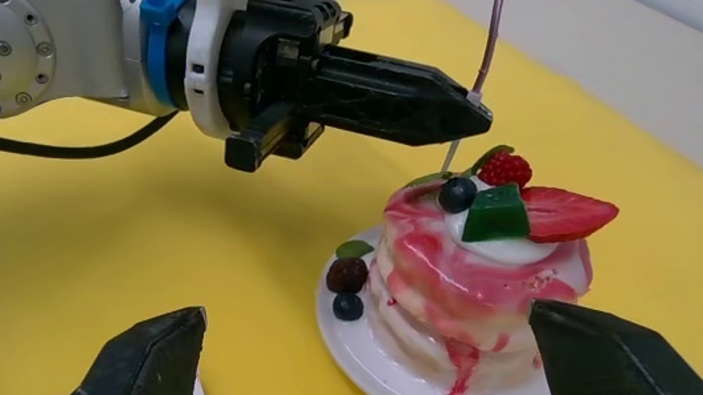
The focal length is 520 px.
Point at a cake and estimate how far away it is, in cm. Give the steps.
Position in the image: (477, 244)
Endpoints: (410, 369), (525, 160)
Size in pixels = sqrt((525 - 410)^2 + (369 - 160)^2) = 239 px
Physical size ≈ 9.6 cm
Depth = focal length * physical size / size in pixels = 520 * 9.6 / 239 = 20.9 cm
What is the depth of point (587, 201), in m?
0.197
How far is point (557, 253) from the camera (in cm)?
19.3
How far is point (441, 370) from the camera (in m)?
0.214
